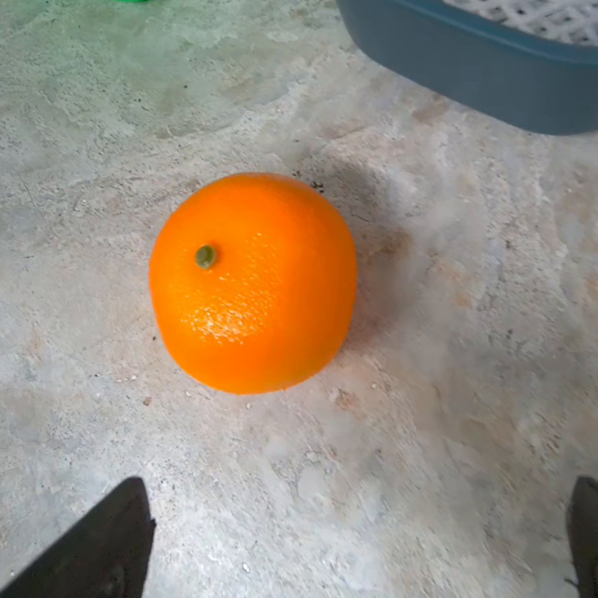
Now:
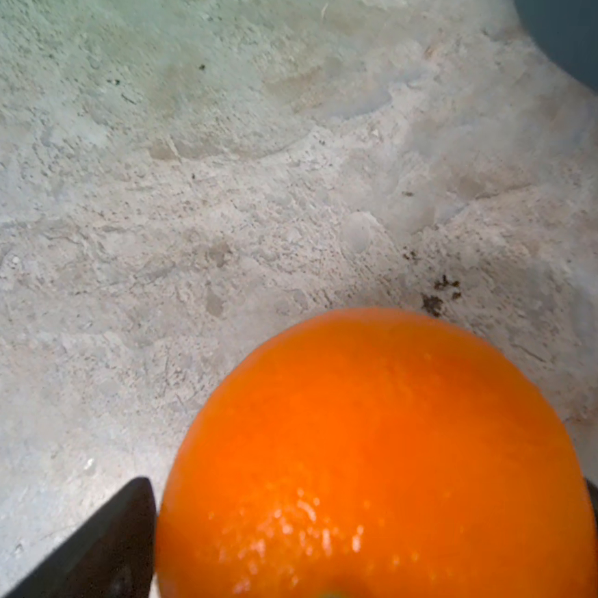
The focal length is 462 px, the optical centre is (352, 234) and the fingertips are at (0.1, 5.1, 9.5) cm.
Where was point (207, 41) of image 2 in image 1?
[188, 72]
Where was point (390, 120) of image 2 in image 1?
[287, 102]
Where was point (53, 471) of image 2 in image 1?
[103, 308]
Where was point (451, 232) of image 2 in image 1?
[319, 158]
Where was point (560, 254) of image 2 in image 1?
[379, 163]
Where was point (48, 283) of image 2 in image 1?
[101, 210]
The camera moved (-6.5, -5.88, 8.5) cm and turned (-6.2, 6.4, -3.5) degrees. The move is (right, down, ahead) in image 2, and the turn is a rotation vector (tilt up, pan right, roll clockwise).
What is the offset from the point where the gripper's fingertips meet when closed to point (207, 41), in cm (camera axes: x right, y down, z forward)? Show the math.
Match in image 1: (188, 72)
Lens distortion: small
Corrected for the turn = (188, 72) rotated by (6.2, -6.4, 3.5) degrees = (131, -9)
Shift in x = 131 − 207 = -76 px
Pixels from centre = 131 − 352 = -221 px
Depth = (focal length × move right − pixels from centre × move ahead) ÷ shift = (462 × (-6.5) − (-221) × 8.5) ÷ (-76) = (-3003 − (-1878.5)) ÷ (-76) = -1124.5 ÷ (-76) = 14.8 cm
Right of the camera ≈ -4.6 cm
Down from the camera ≈ -5.7 cm
From the fingertips = (right, down, depth) − fingertips = (-4.6, -5.7, 14.8) − (0.1, 5.1, 9.5) = (-4.7, -10.8, 5.3) cm
Is that point where the fingertips would close? no
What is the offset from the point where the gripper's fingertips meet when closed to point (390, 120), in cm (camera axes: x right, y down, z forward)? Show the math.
Match in image 1: (287, 102)
Lens distortion: small
Corrected for the turn = (287, 102) rotated by (6.2, -6.4, 3.5) degrees = (240, 37)
Shift in x = 240 − 390 = -150 px
Pixels from centre = 240 − 352 = -112 px
Depth = (focal length × move right − pixels from centre × move ahead) ÷ shift = (462 × (-6.5) − (-112) × 8.5) ÷ (-150) = (-3003 − (-952)) ÷ (-150) = -2051 ÷ (-150) = 13.7 cm
Right of the camera ≈ 1.1 cm
Down from the camera ≈ -3.1 cm
From the fingertips = (right, down, depth) − fingertips = (1.1, -3.1, 13.7) − (0.1, 5.1, 9.5) = (1.0, -8.2, 4.2) cm
Is that point where the fingertips would close? no
